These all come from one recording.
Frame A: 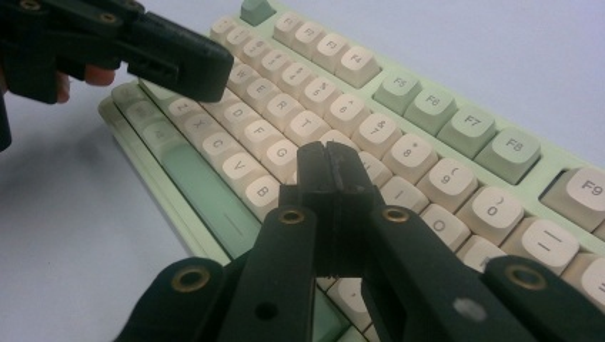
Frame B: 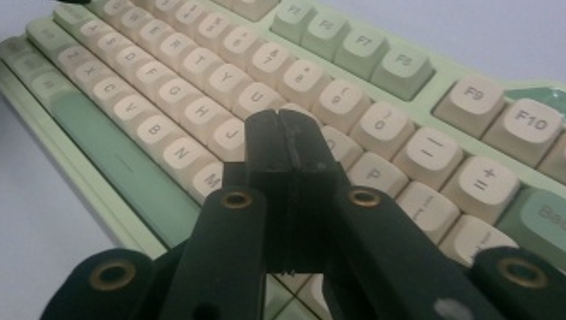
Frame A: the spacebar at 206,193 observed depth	140 millimeters
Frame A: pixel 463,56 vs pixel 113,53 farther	pixel 463,56
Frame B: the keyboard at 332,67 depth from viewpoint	160 millimeters
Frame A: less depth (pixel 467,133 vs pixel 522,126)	pixel 467,133
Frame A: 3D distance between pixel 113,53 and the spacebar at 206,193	66 millimeters
